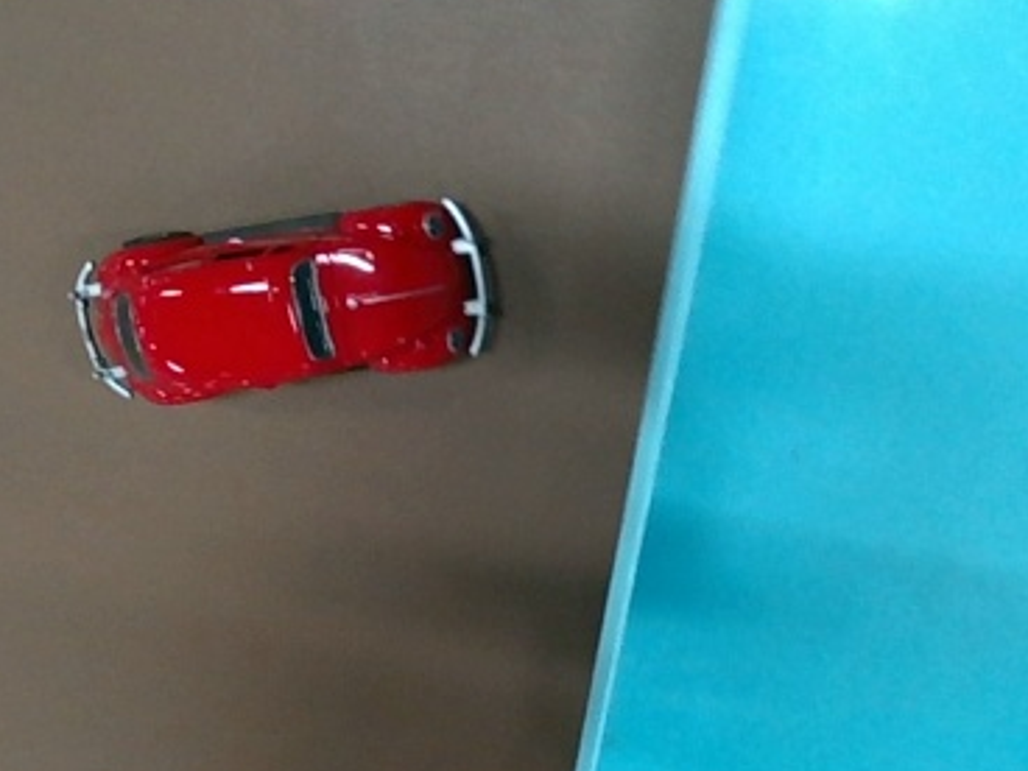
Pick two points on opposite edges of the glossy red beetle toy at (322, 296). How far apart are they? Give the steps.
True size ≈ 12.1 cm
Endpoints: (81, 331), (490, 273)
Size in the image = √((490 - 81)² + (331 - 273)²) = 413 px
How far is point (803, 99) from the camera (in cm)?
28.6
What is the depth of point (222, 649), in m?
0.36
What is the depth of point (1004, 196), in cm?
29.1
